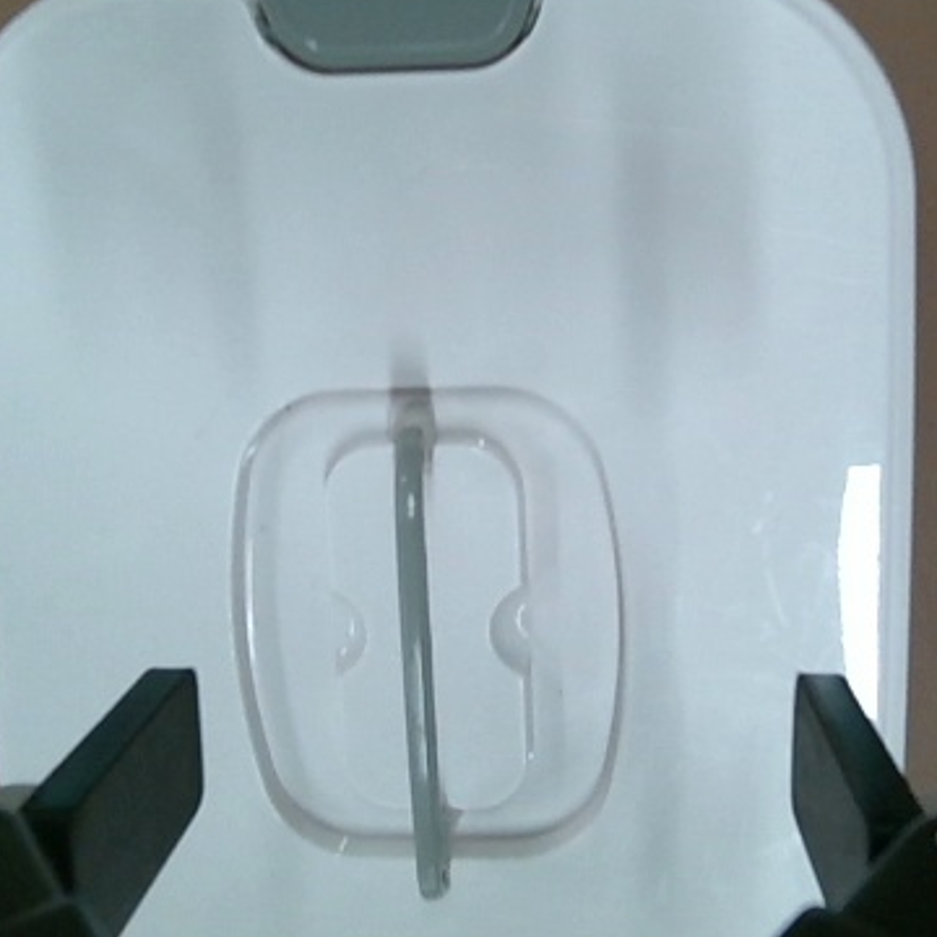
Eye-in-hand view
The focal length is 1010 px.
[request] how about the lid, up or down from the gripper's centerline in the gripper cam?
[reply] Up
[request] In the left-right direction, how far is the lid from the fingers (millimeters)? Roughly is fine.
[reply] 16 mm to the left
[request] From the fingertips, how far forward (along the gripper axis) is the lid (millimeters)? Roughly is fine.
[reply] 83 mm
